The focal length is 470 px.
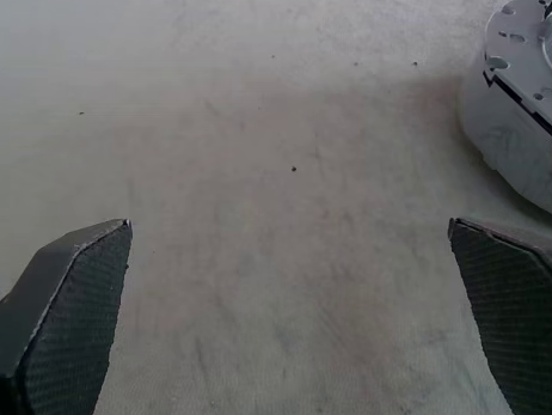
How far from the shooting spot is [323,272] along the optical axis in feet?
0.387

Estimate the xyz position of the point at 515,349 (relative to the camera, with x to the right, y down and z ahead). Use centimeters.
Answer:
(3.9, 2.3, 8.0)

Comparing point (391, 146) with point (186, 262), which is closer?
point (186, 262)

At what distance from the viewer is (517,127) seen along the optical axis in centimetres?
12.5

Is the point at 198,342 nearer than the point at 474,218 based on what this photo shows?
Yes

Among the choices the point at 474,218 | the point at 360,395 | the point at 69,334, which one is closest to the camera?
the point at 69,334

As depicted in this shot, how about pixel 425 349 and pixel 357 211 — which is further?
pixel 357 211

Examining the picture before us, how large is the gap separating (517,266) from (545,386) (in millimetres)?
18

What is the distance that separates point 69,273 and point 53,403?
0.018 metres

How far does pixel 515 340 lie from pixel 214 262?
65 millimetres

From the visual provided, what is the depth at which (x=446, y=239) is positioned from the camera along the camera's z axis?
12.2cm

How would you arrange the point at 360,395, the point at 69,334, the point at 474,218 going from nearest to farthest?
the point at 69,334, the point at 360,395, the point at 474,218

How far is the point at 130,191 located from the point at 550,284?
0.098m

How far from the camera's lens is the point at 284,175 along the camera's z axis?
0.137 metres

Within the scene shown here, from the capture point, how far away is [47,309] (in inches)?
2.33

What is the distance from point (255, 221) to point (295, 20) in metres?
0.087

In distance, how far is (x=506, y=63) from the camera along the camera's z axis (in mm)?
131

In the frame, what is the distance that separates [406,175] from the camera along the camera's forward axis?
0.138 metres

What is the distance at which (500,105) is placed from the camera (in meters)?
0.128

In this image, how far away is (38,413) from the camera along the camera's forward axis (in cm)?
5.5

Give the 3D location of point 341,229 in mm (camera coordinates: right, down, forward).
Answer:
(17, 6, 126)

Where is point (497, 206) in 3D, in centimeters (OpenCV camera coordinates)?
(5.9, 0.0, 13.0)

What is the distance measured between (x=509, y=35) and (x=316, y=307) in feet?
0.318
